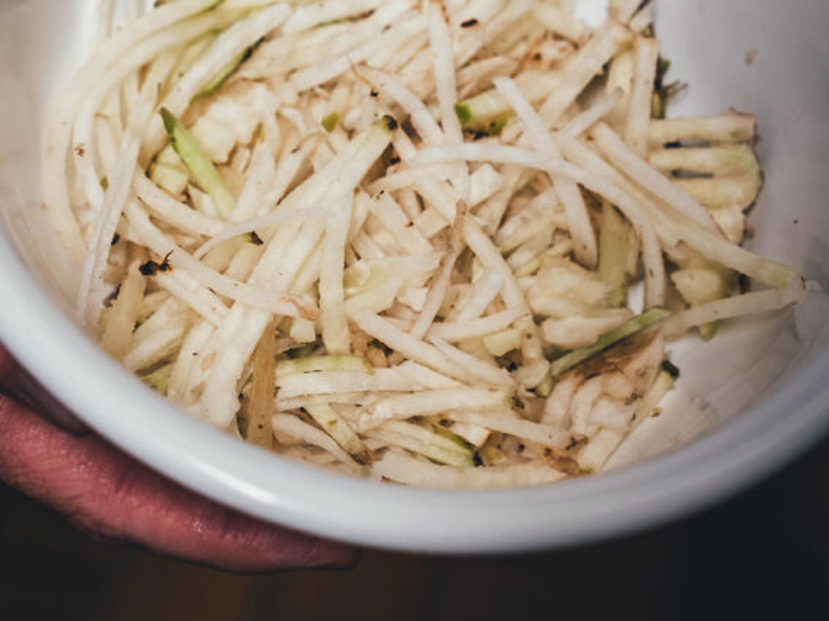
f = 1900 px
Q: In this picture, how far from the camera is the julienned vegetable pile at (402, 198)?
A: 422 mm
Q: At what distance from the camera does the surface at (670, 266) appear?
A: 426 mm
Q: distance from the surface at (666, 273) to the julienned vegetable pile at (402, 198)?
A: 61 mm
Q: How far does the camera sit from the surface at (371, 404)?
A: 402 mm
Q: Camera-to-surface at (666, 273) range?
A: 424 mm
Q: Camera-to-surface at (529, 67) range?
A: 444 mm
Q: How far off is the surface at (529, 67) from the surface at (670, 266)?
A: 56 mm
